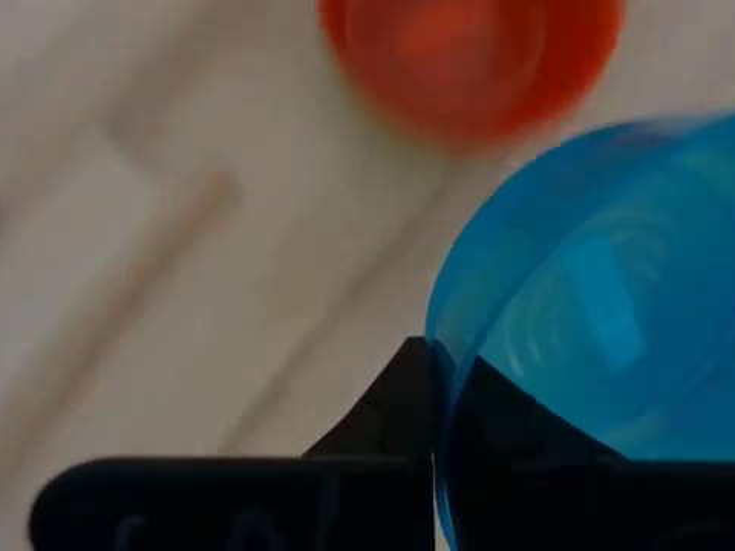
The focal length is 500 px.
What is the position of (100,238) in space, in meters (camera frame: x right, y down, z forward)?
(-0.120, -0.017, 0.228)

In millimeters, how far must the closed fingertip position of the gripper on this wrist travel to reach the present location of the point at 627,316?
61

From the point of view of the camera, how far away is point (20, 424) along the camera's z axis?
23.2 cm

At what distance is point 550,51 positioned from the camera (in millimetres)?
238

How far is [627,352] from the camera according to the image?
134 millimetres

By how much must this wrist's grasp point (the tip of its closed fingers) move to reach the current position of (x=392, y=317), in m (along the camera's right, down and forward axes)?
(-0.003, 0.001, 0.142)

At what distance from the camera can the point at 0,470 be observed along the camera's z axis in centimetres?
23.3

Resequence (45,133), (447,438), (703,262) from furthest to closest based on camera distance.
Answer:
(45,133) → (703,262) → (447,438)

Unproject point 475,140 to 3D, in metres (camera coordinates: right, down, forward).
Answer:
(0.054, -0.067, 0.245)

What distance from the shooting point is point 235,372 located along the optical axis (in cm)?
24.3

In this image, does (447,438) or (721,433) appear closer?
(447,438)

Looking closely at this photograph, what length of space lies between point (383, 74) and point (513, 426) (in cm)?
20.6

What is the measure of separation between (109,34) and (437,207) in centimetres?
16.5

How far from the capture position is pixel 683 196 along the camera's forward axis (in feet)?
0.398

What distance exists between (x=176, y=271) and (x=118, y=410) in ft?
0.234

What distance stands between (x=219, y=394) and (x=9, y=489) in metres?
0.102

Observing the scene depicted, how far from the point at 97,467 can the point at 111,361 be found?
22.4 cm

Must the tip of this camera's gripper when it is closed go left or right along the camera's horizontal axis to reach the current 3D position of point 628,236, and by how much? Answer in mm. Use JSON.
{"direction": "right", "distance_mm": 53}

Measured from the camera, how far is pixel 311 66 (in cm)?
23.3

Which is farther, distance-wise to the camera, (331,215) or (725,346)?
(331,215)

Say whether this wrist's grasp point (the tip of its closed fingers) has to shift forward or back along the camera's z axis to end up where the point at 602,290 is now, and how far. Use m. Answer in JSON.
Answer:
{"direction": "forward", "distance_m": 0.021}

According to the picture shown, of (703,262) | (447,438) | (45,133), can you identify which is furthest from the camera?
(45,133)

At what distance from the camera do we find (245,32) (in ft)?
0.745

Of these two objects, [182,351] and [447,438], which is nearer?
[447,438]

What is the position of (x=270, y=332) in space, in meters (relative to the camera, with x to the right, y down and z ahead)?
(-0.047, 0.028, 0.243)

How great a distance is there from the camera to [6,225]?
22.3 centimetres

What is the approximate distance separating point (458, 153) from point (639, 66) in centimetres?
11.1
